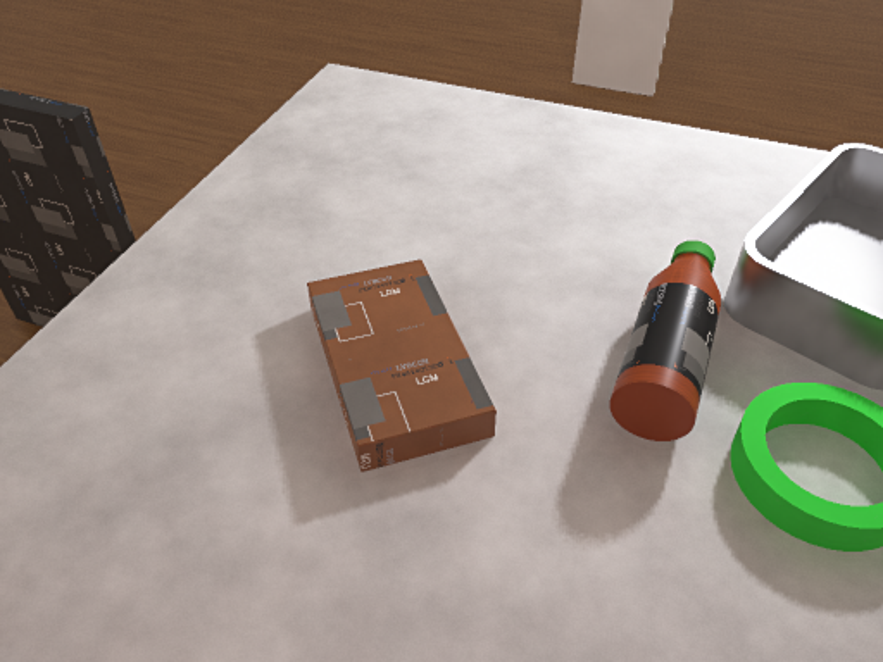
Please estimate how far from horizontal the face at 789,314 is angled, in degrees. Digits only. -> 90
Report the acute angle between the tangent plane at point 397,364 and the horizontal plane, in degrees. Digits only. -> 0
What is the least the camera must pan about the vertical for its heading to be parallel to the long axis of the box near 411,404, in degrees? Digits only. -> 18
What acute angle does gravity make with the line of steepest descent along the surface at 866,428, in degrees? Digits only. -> 1
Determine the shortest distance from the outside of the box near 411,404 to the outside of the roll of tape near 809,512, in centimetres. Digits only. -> 14
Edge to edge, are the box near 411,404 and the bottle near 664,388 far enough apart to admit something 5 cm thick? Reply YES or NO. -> YES.
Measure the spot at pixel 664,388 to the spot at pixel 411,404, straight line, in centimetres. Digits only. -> 15
